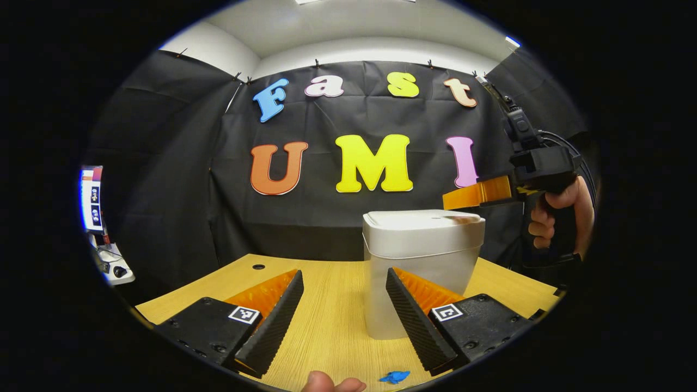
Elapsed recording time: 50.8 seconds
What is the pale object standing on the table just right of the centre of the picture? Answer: It is a white bin with a lid.
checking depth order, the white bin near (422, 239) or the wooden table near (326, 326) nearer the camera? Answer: The white bin.
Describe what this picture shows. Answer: A fisheye view shows gripper jaws over a wooden table with a white container, a hand-held device at the right, and colourful letters on a black cloth backdrop.
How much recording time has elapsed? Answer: The elapsed recording time is 50.8 seconds.
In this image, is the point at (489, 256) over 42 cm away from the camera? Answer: Yes.
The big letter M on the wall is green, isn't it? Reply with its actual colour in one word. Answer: Yellow
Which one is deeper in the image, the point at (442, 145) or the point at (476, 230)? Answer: The point at (442, 145).
